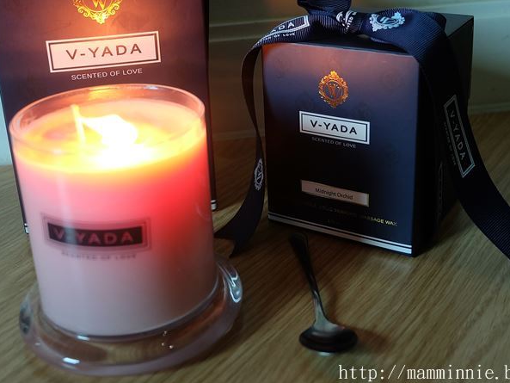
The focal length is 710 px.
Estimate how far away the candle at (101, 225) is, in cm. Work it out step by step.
Edge pixels: (117, 84), (115, 336)
True size ≈ 11.7 cm
Apparent size = √((117 − 115)² + (336 − 84)²) = 252 px
Depth = focal length × true size ÷ apparent size = 710 × 11.7 ÷ 252 = 33.0 cm
